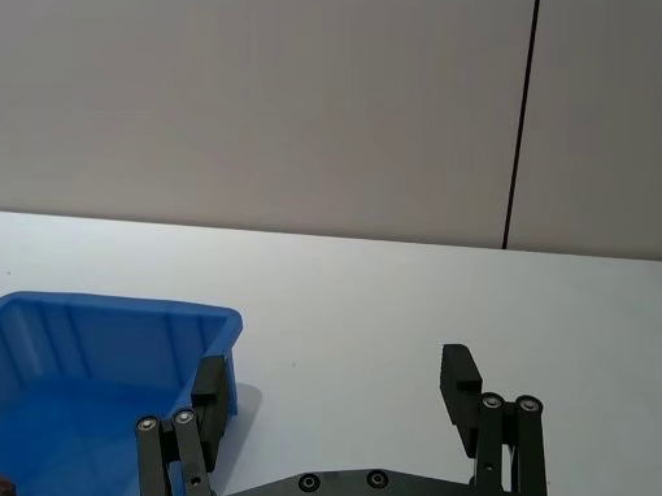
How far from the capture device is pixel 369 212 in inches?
21.75

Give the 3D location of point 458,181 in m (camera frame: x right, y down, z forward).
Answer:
(0.129, -0.068, 0.516)

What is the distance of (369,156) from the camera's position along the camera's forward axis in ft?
1.711

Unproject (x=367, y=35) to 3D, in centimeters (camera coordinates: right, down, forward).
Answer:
(3.4, -19.5, 46.4)

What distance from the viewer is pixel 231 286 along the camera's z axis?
48.6cm

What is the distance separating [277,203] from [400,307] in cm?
19.7

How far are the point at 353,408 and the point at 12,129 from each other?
0.518 m

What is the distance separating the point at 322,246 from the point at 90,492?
31.6 cm

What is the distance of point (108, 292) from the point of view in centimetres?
48.1

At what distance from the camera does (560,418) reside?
1.126 feet

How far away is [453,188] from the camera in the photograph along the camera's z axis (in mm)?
522

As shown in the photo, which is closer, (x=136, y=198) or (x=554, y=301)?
(x=554, y=301)

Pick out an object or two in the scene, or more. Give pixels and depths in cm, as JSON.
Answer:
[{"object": "box", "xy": [77, 331], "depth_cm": 34.9}]

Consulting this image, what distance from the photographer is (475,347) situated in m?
0.405

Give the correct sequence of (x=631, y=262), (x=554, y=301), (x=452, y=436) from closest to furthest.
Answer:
(x=452, y=436), (x=554, y=301), (x=631, y=262)

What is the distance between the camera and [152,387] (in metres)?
0.362

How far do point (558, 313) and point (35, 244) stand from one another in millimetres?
540

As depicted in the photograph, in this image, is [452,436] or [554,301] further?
[554,301]
